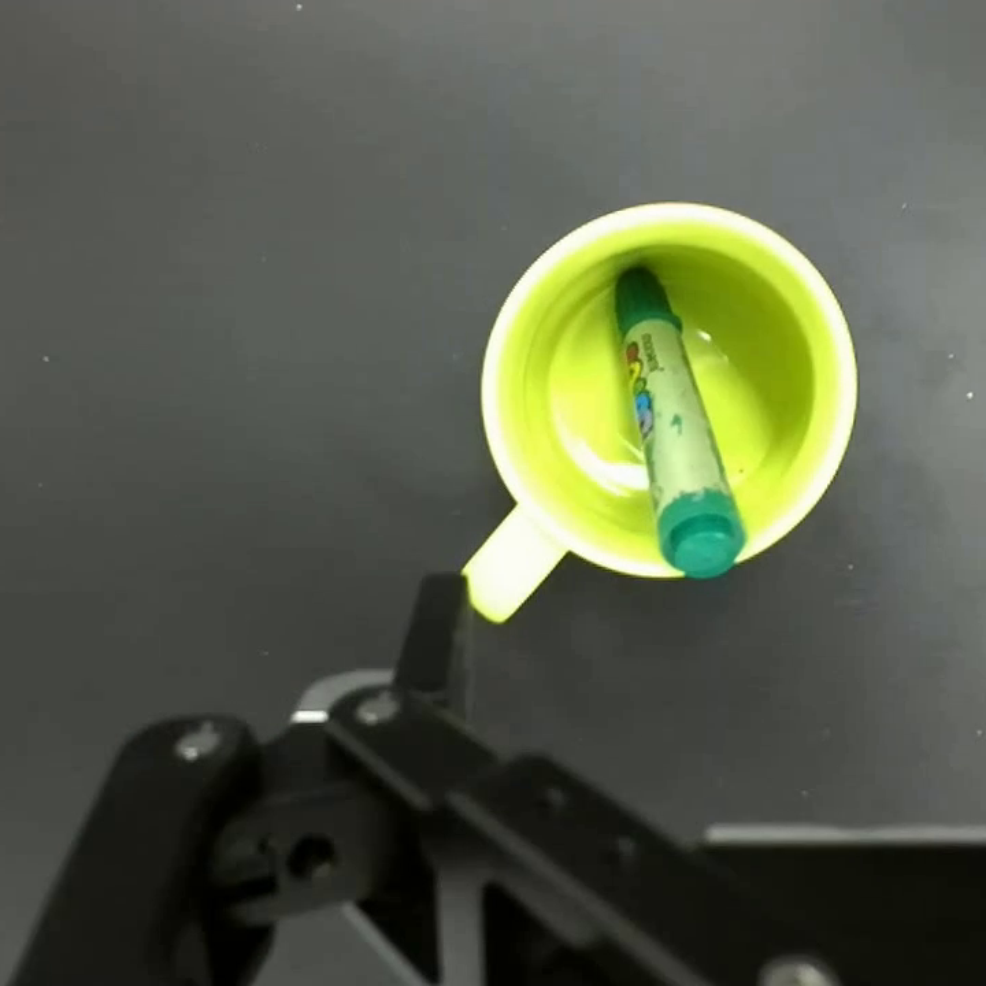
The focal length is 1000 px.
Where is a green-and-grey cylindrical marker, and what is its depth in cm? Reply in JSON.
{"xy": [696, 515], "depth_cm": 21.8}
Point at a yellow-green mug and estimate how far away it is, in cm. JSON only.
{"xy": [569, 354], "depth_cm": 31.8}
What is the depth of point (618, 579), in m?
0.335
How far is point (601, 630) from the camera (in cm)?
33.8
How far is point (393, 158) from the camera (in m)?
0.327
